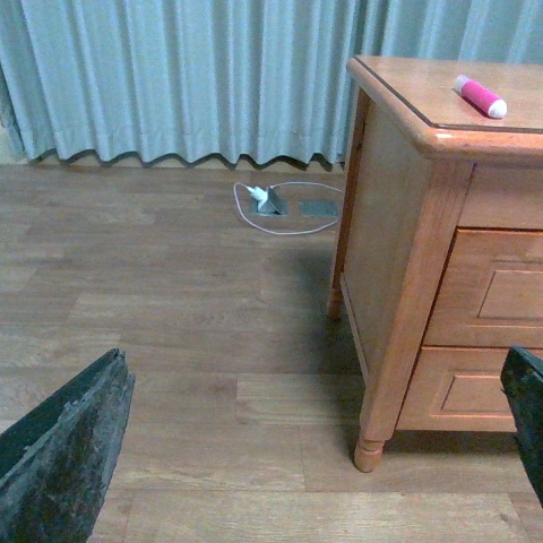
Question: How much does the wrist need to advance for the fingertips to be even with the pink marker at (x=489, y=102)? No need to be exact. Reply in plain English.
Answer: In the pointing direction, the distance still to close between the jaws and the pink marker at (x=489, y=102) is 35 cm.

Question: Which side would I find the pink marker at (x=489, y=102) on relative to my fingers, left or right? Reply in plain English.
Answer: Relative to my fingers, the pink marker at (x=489, y=102) is on my right.

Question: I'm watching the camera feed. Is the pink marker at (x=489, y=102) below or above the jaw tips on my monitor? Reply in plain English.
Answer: In the frame, the pink marker at (x=489, y=102) is above the jaw tips.

